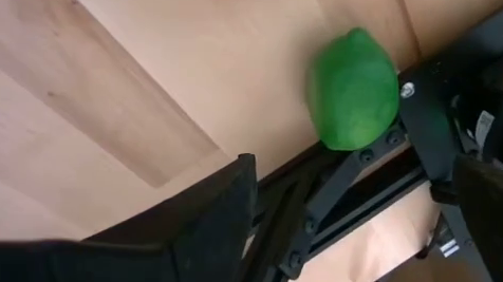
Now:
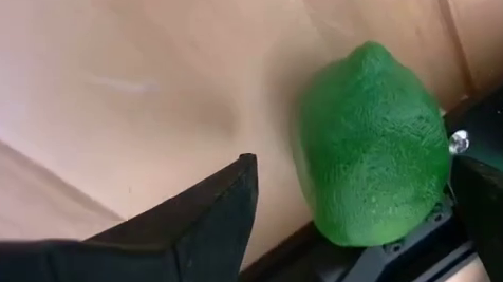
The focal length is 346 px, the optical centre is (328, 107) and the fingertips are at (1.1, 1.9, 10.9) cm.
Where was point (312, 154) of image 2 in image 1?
[322, 86]
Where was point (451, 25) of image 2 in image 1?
[407, 17]
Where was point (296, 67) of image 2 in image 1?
[313, 39]
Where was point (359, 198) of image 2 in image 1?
[345, 111]
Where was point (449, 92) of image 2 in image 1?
[406, 59]
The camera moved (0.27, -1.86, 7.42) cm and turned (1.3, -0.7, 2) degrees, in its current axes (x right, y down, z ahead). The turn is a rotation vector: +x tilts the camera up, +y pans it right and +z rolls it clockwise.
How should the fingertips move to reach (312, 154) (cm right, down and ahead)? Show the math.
Same point in image 1: (322, 86)
Lens distortion: small
Corrected for the turn = (322, 86) rotated by (-1.3, 0.7, -2) degrees = (326, 94)
Parallax in y = 94 - 154 = -60 px
Pixels from centre = 94 - 107 = -13 px
Depth = (focal length × move down - pixels from centre × move ahead) / parallax = (346 × (-1.86) - (-13) × 7.42) / (-60) = (-643.56 - (-96.46)) / (-60) = -547.1 / (-60) = 9.1 cm
Right of the camera = (x - centre x) × depth / focal length = (312 - 328) × 9.1 / 346 = -0.4 cm
Down from the camera = (y - centre y) × depth / focal length = (154 - 107) × 9.1 / 346 = 1.2 cm
Offset = (right, down, depth) - fingertips = (-0.4, 1.2, 9.1) - (1.1, 1.9, 10.9) = (-1.5, -0.7, -1.8) cm
If I closed now, would that point be between the fingertips? maybe
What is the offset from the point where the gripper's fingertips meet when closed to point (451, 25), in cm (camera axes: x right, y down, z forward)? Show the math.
Same point in image 1: (407, 17)
Lens distortion: small
Corrected for the turn = (407, 17) rotated by (-1.3, 0.7, -2) degrees = (408, 22)
Parallax in x = 408 - 451 = -43 px
Pixels from centre = 408 - 328 = 80 px
Depth = (focal length × move right - pixels from centre × move ahead) / parallax = (346 × 0.27 - 80 × 7.42) / (-43) = (93.42 - 593.6) / (-43) = -500.18 / (-43) = 11.6 cm
Right of the camera = (x - centre x) × depth / focal length = (451 - 328) × 11.6 / 346 = 4.1 cm
Down from the camera = (y - centre y) × depth / focal length = (25 - 107) × 11.6 / 346 = -2.7 cm
Offset = (right, down, depth) - fingertips = (4.1, -2.7, 11.6) - (1.1, 1.9, 10.9) = (3.0, -4.6, 0.7) cm
If I closed now, would that point be between the fingertips? no
